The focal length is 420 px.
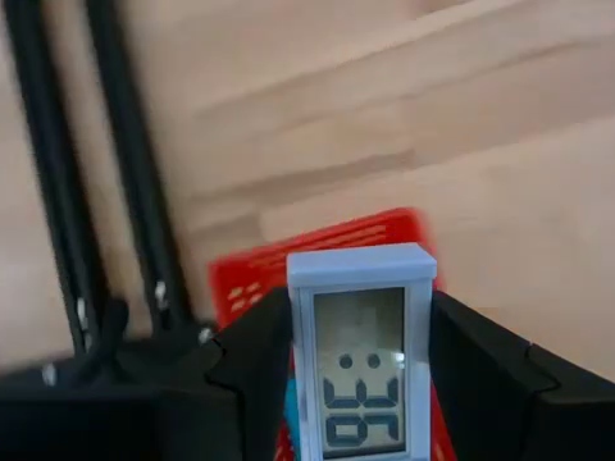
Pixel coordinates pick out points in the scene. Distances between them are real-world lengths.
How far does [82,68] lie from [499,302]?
1.042ft

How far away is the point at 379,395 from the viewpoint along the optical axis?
0.100 m

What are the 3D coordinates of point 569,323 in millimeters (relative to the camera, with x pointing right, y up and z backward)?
(160, -57, -246)

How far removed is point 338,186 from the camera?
0.266m

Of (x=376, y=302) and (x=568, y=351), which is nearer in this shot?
(x=376, y=302)

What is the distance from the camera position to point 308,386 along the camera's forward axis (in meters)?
0.099

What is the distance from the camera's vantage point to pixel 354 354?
0.099m

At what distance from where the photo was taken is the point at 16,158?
29.2 cm

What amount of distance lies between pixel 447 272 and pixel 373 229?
7.7cm

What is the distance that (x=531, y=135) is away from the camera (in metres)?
0.252

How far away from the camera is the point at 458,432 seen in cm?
8.1

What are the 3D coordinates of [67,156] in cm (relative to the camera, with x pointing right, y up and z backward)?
(-15.8, 4.8, -27.5)

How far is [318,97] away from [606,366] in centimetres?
24.3

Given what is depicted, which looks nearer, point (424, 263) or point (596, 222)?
point (424, 263)

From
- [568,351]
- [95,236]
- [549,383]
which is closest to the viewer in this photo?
[549,383]

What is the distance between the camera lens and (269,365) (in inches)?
2.93

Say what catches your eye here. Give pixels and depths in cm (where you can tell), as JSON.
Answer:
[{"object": "digit display", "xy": [360, 346], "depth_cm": 9.8}, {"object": "red tray", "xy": [340, 243]}]

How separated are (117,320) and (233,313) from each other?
91 mm
